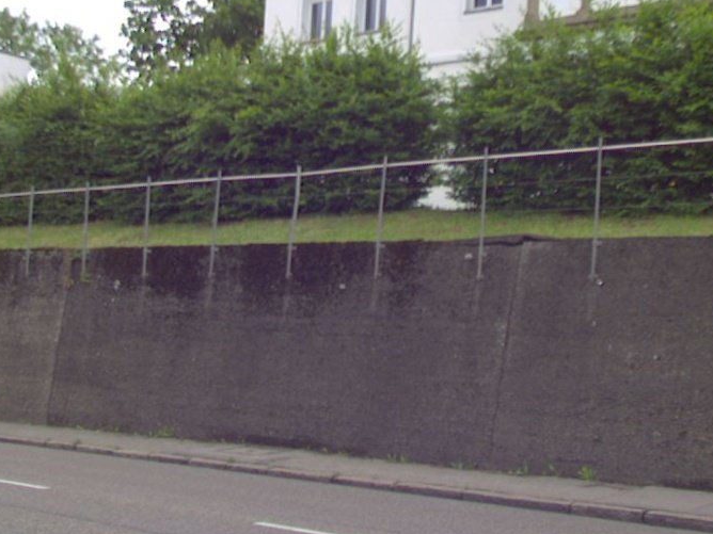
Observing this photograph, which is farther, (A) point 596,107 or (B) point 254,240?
(B) point 254,240

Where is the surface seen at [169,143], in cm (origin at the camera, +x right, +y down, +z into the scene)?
(-358, -228, 2018)

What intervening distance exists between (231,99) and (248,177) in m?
1.61

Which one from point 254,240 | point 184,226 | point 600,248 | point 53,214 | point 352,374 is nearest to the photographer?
point 600,248

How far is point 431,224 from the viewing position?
16531mm

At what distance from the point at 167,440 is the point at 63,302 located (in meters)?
3.69

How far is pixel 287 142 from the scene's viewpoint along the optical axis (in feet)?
60.5

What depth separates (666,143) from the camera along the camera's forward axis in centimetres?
1458

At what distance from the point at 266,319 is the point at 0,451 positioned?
14.3ft

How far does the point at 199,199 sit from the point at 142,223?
8.07 feet

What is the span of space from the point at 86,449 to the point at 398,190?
257 inches

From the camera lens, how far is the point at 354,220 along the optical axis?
17.9m

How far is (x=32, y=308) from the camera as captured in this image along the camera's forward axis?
61.7 ft

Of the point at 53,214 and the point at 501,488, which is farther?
the point at 53,214

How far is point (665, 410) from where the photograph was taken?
11573 millimetres

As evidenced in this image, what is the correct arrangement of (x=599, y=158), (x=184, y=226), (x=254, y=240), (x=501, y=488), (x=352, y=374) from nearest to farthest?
(x=501, y=488) < (x=352, y=374) < (x=599, y=158) < (x=254, y=240) < (x=184, y=226)

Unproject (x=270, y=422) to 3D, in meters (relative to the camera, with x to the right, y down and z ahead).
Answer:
(-1.22, 2.13, 14.90)

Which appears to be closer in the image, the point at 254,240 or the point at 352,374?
the point at 352,374

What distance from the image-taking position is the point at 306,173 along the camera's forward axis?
1834cm

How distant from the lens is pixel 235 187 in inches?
756

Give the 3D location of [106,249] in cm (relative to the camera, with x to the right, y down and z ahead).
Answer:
(-429, -28, 1799)

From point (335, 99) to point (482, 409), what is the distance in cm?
695

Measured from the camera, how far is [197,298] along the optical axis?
16271mm
